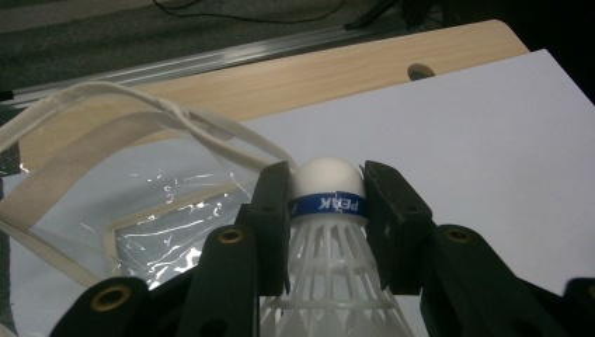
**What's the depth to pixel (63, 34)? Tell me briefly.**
Around 1.175 m.

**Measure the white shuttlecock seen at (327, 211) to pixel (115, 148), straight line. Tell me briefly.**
It comes to 0.222 m.

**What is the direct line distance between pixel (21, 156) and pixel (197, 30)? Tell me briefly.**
1.121 m or so.

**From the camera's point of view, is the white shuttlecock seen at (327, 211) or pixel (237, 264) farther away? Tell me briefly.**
The white shuttlecock seen at (327, 211) is the farther one.

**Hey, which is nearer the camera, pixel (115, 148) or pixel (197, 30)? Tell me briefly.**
Pixel (115, 148).

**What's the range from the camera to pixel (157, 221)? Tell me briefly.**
It's roughly 0.313 m from the lens.

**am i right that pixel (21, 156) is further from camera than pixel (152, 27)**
No

